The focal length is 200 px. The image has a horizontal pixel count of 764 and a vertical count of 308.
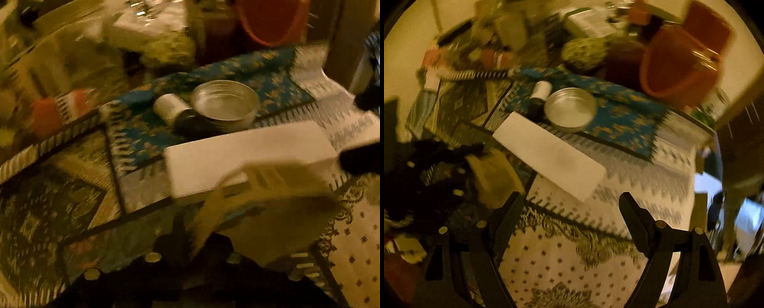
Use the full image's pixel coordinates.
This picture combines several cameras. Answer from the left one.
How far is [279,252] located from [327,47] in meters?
0.290

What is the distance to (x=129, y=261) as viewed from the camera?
121 millimetres

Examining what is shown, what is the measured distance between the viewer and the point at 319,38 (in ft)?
3.562

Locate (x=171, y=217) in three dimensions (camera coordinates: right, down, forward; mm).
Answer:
(-14, 47, 140)

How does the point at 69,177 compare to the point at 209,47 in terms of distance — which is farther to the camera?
the point at 209,47

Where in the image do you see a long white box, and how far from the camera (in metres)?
(245, 159), 0.140 metres

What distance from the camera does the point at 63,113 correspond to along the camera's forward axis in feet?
0.518

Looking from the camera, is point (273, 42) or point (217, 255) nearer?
point (217, 255)

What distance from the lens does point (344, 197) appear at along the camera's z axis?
0.431 ft

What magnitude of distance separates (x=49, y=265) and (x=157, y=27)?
1.117ft

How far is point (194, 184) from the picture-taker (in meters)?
0.133

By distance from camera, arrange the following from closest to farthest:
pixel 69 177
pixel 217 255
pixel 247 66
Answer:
pixel 217 255
pixel 69 177
pixel 247 66

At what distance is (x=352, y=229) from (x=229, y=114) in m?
0.155

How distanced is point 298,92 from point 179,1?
34.3cm

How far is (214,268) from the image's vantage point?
0.074 meters

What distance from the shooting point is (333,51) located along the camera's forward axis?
1.061 m

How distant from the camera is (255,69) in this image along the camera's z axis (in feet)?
0.694

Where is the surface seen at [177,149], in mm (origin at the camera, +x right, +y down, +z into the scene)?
(-10, -3, 153)
